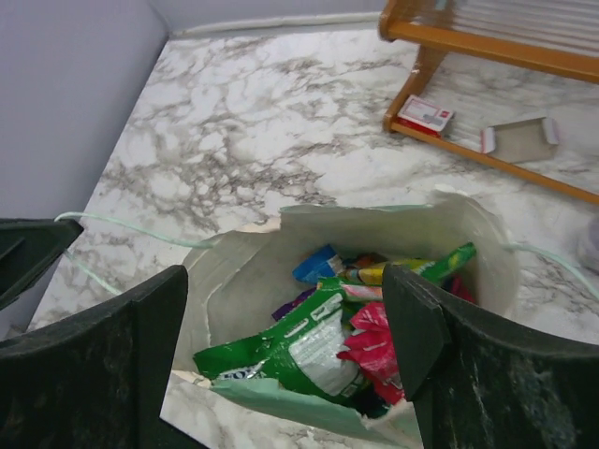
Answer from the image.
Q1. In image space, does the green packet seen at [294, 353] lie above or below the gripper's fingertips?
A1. below

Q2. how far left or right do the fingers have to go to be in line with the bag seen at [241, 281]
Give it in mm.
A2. left by 46mm

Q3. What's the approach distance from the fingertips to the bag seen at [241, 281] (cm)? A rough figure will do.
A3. 10cm

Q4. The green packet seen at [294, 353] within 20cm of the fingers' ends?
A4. yes

